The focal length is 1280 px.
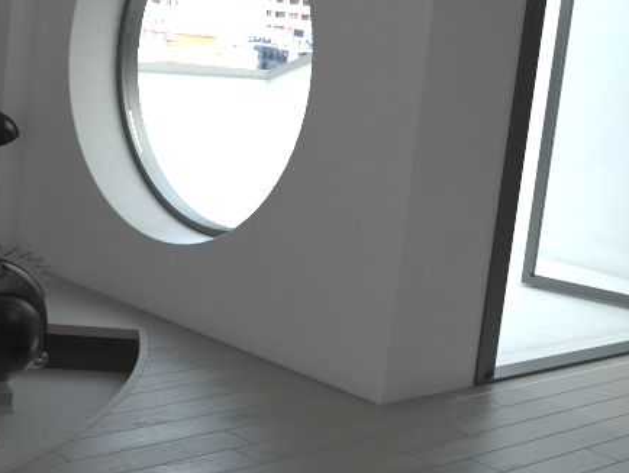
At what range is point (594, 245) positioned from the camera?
1086 inches

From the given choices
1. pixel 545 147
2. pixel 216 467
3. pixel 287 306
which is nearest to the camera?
pixel 216 467

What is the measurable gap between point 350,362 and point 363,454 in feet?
2.07

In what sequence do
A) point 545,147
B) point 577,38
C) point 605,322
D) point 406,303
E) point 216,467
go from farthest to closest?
point 577,38 → point 545,147 → point 605,322 → point 406,303 → point 216,467

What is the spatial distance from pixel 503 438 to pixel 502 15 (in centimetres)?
143

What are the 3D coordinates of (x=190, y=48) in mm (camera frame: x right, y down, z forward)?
(-3263, -4945, 33543)

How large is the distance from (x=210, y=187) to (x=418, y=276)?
19.8m

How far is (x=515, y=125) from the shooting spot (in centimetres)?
460

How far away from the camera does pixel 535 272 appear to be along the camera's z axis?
1077 inches

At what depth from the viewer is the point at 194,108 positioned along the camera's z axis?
2401cm

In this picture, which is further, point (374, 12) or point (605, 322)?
point (605, 322)

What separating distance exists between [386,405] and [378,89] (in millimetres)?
1068

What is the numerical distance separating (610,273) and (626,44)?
4.87 metres

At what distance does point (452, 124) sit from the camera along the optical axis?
4.36 metres

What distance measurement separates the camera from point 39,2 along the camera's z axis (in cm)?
567

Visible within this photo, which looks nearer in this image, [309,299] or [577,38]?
[309,299]

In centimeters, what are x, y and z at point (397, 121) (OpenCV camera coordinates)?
(28, -38, 427)

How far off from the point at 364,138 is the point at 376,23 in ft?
1.28

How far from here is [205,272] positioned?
16.3 feet

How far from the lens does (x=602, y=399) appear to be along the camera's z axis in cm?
480

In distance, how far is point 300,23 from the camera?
33843 millimetres

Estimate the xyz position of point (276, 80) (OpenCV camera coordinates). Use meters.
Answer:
(-0.73, -2.99, 24.46)

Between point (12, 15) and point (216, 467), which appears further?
point (12, 15)
